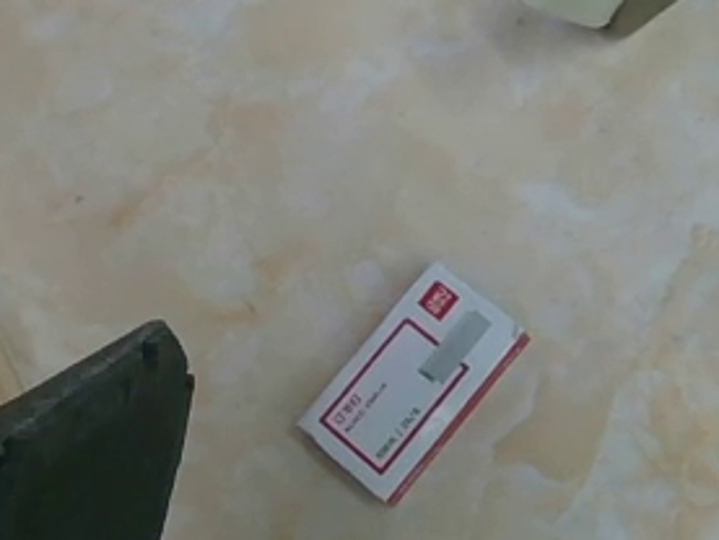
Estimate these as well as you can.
Of point (279,250) and point (45,429), which has the smaller depth? Use a full sentence.
Point (279,250) and point (45,429) differ in depth, and the closer of them is point (45,429).
Distance from camera to point (115,445): does it exceed 6.4 centimetres? (Y/N)
Y
Distance of point (66,73) from the lens? Use a full sentence.
The distance from the camera to point (66,73) is 38.7 centimetres.
